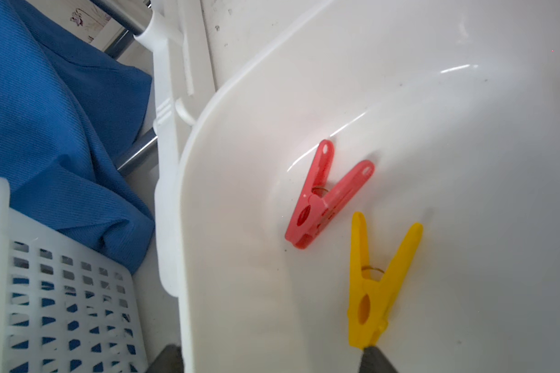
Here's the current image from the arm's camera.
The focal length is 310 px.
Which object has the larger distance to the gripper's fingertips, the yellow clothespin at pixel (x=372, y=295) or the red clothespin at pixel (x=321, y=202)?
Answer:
red clothespin
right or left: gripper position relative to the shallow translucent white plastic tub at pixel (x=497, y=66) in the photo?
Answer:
left
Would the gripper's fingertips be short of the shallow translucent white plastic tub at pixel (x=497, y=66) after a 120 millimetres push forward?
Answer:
Nope
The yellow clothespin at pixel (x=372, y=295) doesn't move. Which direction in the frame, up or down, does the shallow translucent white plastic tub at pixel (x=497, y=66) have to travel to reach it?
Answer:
down
